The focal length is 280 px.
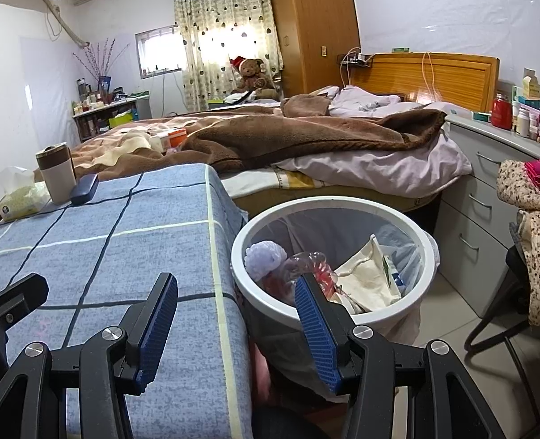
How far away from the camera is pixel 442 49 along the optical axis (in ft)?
3.516

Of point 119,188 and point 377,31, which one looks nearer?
point 119,188

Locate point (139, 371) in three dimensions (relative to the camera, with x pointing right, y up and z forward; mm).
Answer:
(-36, -45, 65)

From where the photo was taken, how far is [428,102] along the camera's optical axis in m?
1.195

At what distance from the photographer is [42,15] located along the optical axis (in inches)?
49.24

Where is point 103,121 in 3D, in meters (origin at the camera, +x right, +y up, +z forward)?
(-1.628, 0.982, 2.244)

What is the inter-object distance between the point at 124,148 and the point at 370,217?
950 millimetres

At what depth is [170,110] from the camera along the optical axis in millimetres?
2616

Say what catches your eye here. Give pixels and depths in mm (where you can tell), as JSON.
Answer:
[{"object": "white trash bin", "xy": [430, 246], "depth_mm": 284}, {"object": "crumpled clear plastic bottle", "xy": [307, 266]}, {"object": "cream cloth bag", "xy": [369, 277], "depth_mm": 301}, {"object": "pale lilac ball", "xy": [264, 257], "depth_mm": 284}]

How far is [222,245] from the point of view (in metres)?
0.348

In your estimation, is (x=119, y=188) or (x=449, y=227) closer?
(x=119, y=188)

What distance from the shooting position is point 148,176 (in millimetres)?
590

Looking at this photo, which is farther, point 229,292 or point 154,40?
point 154,40

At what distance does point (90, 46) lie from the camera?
6.710ft

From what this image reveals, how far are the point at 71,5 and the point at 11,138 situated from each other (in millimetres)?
1835

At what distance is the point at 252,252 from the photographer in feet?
0.930

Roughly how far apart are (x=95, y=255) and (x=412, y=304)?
387 mm

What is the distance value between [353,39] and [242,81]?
1.201 meters
